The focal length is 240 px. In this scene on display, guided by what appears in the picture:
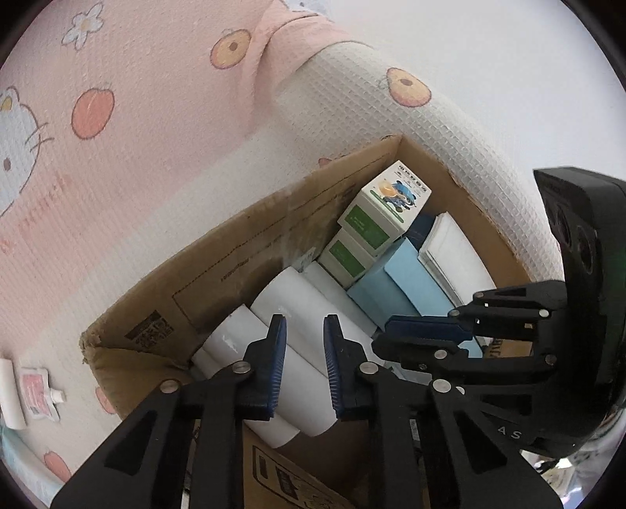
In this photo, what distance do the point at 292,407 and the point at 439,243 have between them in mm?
172

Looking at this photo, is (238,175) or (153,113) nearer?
(153,113)

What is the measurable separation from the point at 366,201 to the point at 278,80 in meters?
0.219

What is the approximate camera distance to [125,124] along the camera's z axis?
201 mm

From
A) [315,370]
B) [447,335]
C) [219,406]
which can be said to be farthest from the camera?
[315,370]

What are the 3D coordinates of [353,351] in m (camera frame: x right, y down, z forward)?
(0.017, 0.035, 0.089)

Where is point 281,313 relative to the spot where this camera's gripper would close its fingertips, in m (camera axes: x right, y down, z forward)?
(-0.019, 0.001, 0.032)

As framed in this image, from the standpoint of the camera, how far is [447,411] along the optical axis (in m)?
0.052

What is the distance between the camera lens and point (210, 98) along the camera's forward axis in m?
0.269

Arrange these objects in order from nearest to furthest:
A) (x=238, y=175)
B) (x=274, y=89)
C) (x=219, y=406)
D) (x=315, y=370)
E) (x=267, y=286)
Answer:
(x=219, y=406), (x=315, y=370), (x=267, y=286), (x=274, y=89), (x=238, y=175)

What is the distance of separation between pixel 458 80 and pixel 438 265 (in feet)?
0.882

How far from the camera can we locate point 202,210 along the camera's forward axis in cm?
30.0

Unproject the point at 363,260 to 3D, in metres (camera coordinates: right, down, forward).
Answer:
(0.048, 0.000, 0.211)

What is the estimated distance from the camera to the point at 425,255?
178 mm

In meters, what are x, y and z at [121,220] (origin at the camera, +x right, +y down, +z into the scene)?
(-0.252, -0.054, 0.248)

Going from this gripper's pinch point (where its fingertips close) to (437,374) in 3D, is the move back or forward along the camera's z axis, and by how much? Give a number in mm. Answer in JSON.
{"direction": "back", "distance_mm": 40}

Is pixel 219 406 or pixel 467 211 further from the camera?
pixel 467 211

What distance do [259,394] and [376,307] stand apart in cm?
15.6

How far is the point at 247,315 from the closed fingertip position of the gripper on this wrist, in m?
0.045

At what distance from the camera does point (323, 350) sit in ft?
0.533

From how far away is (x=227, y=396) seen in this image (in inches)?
2.39

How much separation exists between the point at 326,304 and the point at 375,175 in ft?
0.414

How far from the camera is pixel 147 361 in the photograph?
0.093 metres

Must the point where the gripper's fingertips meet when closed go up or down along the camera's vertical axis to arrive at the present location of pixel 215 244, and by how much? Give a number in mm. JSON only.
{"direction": "up", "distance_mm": 41}

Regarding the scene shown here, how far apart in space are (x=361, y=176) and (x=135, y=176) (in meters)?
0.293

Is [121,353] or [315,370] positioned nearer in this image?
[121,353]

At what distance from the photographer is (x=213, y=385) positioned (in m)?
0.065
